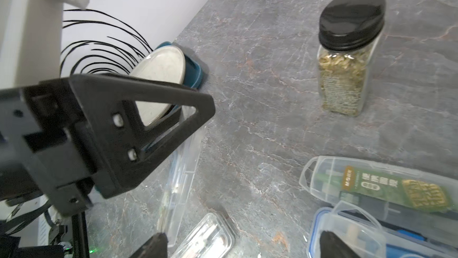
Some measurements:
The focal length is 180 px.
side shift to align with the black lid (cm) = 7.4 right
fingertips to the black lid along approach axis (cm) = 8.1
up/down move to align with the black lid (tool frame) (cm) = 10.1 up
